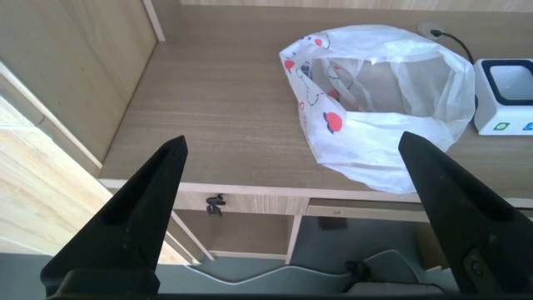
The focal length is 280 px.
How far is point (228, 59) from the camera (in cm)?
54.6
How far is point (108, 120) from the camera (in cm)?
42.9
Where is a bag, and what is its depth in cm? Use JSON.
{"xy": [376, 92], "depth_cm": 49.3}
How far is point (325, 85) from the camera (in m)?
0.492
